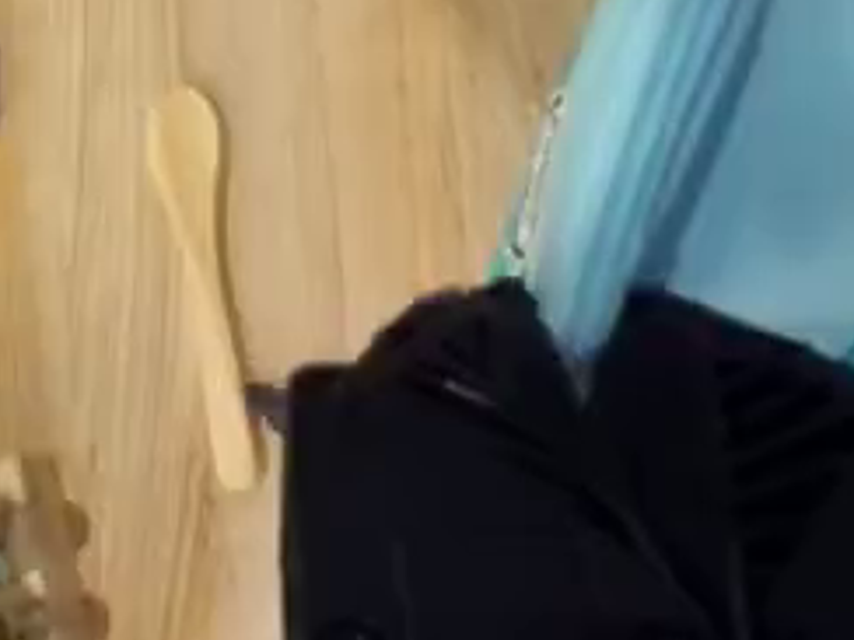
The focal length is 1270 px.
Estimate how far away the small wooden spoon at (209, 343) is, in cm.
34.7
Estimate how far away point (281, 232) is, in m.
0.33
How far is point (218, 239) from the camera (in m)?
0.34
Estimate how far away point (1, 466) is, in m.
0.35
